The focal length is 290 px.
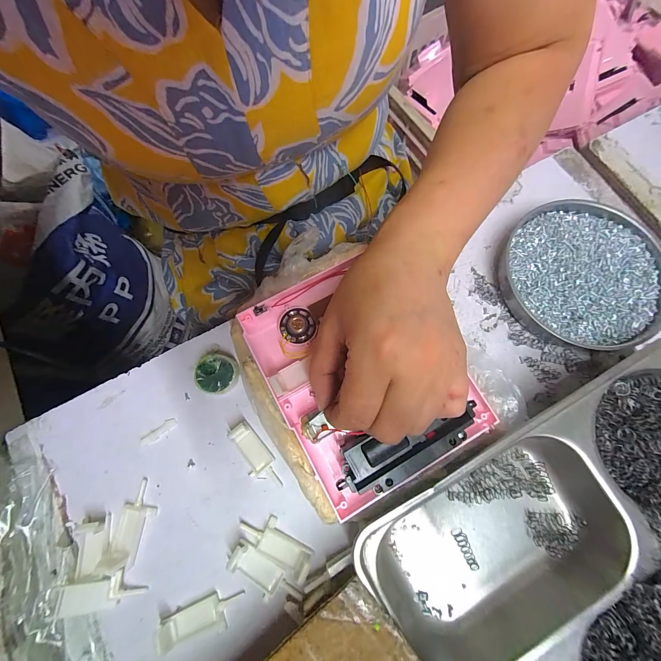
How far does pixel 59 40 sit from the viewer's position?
0.133 m

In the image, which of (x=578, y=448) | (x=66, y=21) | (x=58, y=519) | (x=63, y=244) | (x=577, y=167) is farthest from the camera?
(x=63, y=244)

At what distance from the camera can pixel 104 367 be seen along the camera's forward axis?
62.1 centimetres

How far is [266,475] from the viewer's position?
23.6cm

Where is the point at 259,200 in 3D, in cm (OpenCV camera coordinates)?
(-6.6, -12.2, 27.3)

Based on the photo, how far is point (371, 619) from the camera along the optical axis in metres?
0.170

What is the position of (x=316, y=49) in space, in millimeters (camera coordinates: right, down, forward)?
(-8, -153, 159)

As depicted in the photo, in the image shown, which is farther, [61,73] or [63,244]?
[63,244]

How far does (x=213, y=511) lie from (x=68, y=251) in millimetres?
456

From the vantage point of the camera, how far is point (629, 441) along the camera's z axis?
0.199 meters

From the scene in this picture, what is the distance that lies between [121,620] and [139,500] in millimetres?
79

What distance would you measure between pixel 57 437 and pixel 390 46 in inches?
14.84

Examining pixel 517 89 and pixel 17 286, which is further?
pixel 17 286

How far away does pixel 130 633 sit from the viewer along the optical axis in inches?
8.30

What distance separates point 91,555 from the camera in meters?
0.220

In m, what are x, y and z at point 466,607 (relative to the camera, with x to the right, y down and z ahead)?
(0.096, 0.196, 0.206)

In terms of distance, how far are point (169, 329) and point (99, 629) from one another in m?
0.629

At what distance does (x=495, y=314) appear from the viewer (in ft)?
0.874

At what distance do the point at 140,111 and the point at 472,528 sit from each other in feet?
1.123

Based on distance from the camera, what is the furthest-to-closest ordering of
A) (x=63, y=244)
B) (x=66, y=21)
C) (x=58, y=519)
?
(x=63, y=244), (x=58, y=519), (x=66, y=21)

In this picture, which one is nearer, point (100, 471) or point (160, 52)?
point (160, 52)

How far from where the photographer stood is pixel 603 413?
0.668 feet

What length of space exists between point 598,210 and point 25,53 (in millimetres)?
411
